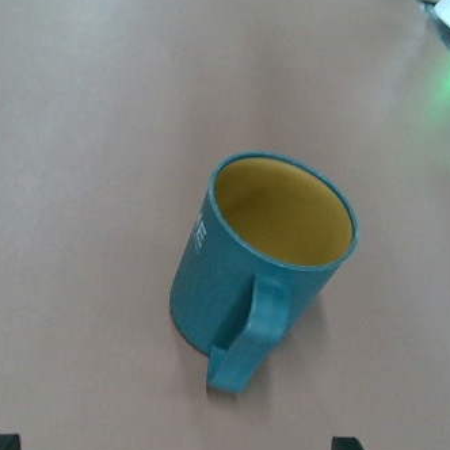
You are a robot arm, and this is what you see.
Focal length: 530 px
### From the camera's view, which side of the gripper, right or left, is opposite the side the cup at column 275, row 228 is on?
Left.

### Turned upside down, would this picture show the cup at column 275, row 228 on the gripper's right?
No.

